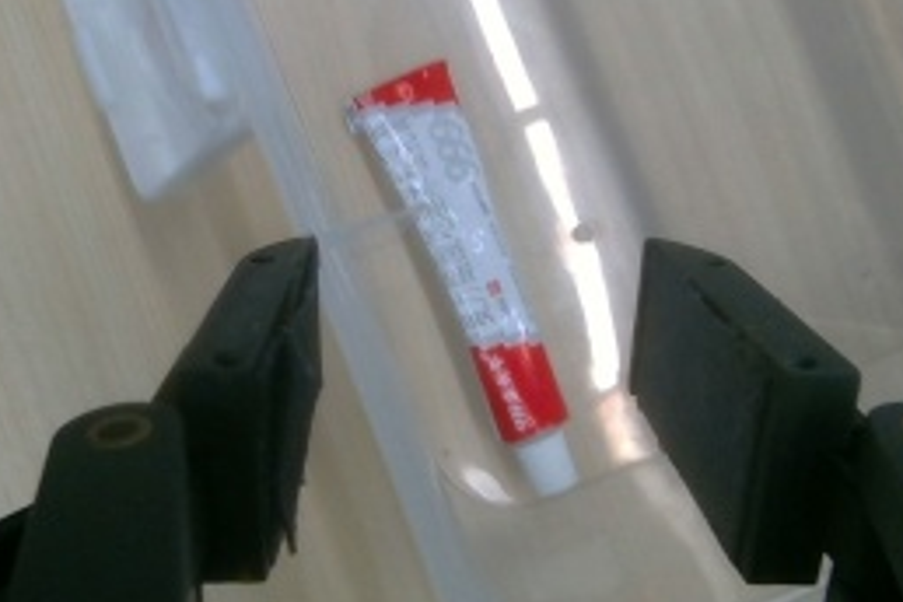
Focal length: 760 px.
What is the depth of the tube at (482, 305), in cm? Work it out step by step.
True span ≈ 13.3 cm
Edge pixels: (394, 82), (557, 491)
Span in the image = √((557 − 394)² + (491 − 82)²) = 440 px
Distance from the camera = focal length × true span ÷ span in the image = 760 × 13.3 ÷ 440 = 23.0 cm
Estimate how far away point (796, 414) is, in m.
0.071
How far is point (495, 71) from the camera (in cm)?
23.5
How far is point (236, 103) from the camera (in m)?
0.138
